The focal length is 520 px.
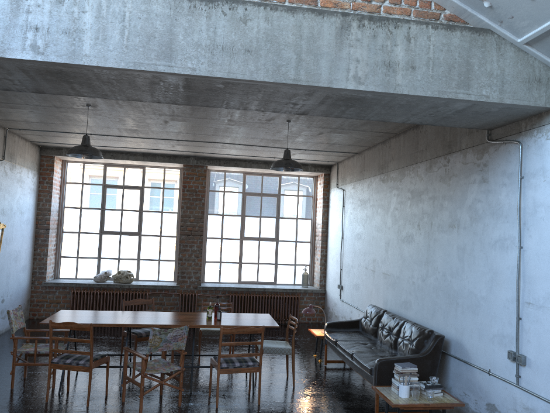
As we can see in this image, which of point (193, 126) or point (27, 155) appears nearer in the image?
point (193, 126)

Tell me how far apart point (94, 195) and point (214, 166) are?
3.08m

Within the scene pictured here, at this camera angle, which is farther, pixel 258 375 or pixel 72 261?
pixel 72 261

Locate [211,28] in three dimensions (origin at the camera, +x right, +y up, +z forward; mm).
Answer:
(-522, 1455, 4243)

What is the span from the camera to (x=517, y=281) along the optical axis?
5.09 m

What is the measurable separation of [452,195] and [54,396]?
18.5ft

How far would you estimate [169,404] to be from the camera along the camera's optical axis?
6463 mm

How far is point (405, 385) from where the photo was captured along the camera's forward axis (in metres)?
5.60

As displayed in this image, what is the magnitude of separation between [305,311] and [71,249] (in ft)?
21.8

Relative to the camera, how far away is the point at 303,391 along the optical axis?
7.22m

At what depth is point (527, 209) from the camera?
16.6ft

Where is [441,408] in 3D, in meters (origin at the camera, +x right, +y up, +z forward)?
(1.76, -2.13, 5.47)

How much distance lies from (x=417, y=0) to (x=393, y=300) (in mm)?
5091

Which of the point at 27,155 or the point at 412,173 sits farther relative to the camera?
the point at 27,155

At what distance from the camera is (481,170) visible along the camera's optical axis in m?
5.93

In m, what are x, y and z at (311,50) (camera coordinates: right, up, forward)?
(0.31, 1.32, 4.36)

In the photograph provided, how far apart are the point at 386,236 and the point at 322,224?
4.08 meters

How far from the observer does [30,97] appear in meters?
7.24

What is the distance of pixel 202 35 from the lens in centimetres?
423

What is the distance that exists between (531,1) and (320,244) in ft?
30.5

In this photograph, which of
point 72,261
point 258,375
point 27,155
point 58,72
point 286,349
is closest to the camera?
point 58,72

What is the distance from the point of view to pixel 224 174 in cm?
1332

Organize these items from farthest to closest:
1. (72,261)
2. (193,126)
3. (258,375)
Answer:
1. (72,261)
2. (193,126)
3. (258,375)
